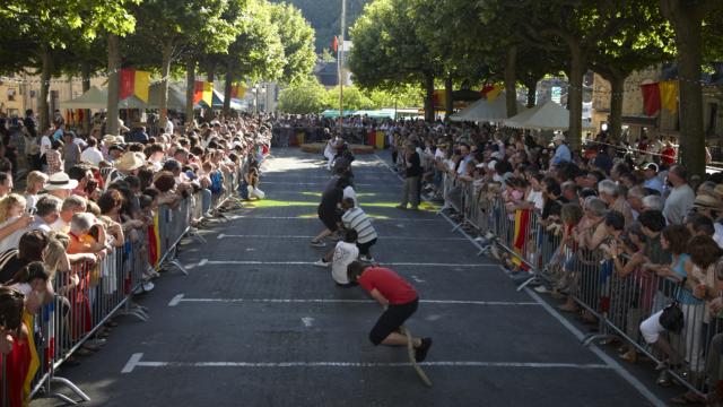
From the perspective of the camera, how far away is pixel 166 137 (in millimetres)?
21281

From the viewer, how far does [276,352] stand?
9.70 m

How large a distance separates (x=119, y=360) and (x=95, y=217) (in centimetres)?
172

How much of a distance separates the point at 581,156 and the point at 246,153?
10.0m

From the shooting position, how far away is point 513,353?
32.4 ft

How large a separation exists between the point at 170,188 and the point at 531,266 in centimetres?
600

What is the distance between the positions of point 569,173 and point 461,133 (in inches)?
679

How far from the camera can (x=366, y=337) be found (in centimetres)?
1041

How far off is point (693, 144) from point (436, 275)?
22.6ft

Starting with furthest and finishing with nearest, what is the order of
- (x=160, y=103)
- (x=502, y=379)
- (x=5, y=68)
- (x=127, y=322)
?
(x=5, y=68) > (x=160, y=103) > (x=127, y=322) > (x=502, y=379)

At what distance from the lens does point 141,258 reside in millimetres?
11930

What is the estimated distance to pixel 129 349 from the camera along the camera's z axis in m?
9.69

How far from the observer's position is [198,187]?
55.2 ft

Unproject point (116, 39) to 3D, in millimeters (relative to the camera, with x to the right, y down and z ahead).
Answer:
(-7515, -5050, 26125)

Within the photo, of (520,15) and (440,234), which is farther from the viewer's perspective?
(520,15)

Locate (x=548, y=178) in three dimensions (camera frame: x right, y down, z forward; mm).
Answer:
(3029, -412, 13773)

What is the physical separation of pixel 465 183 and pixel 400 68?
31177 millimetres

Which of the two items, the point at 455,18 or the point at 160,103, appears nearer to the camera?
the point at 455,18

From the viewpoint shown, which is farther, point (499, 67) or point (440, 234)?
point (499, 67)

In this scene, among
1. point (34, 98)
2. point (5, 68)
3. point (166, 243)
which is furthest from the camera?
point (34, 98)

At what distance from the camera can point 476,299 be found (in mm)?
12562

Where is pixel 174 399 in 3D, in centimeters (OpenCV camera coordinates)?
(-179, 187, 813)

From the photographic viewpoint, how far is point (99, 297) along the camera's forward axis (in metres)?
9.91
